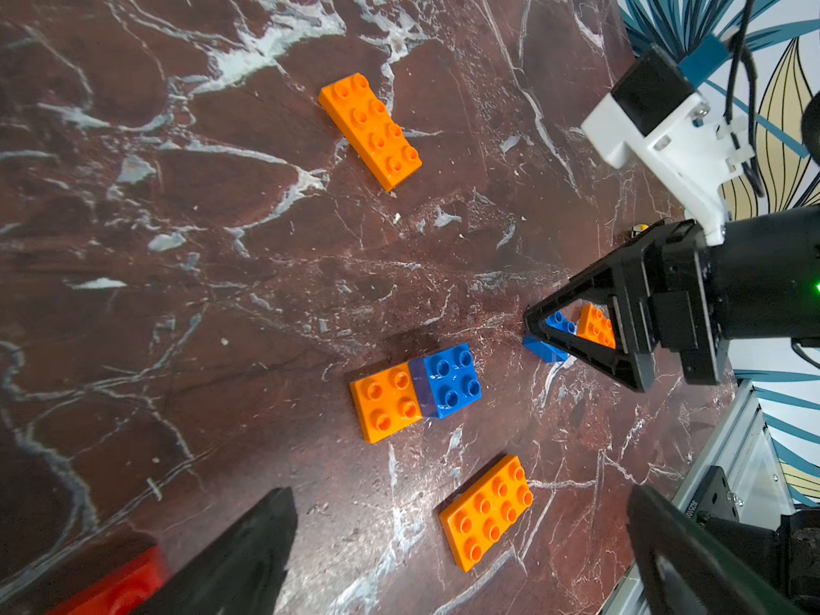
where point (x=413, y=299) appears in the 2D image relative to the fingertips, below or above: above
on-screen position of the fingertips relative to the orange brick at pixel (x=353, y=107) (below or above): below
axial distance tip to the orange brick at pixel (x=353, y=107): 17.7 centimeters
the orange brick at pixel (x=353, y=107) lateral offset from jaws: 6.4 centimeters left
